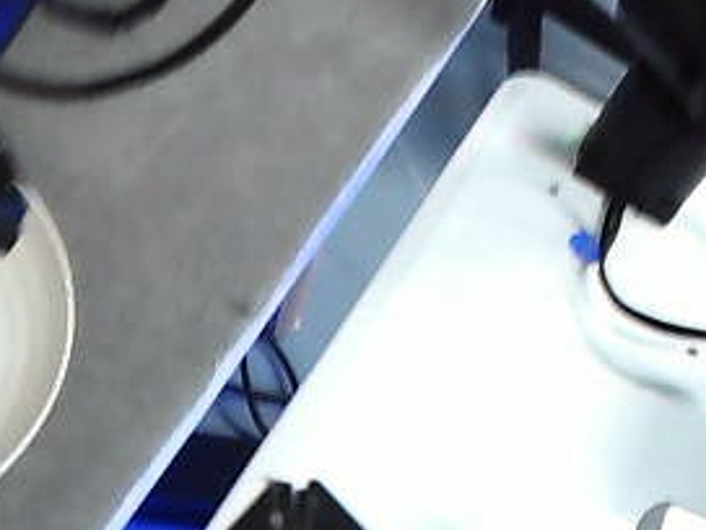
the spot at pixel (42, 229) depth estimate (centimetres) ... 46
the spot at pixel (670, 193) distance from lens (centimetres) ... 59
the spot at pixel (198, 396) depth from viewpoint (centimetres) ... 45
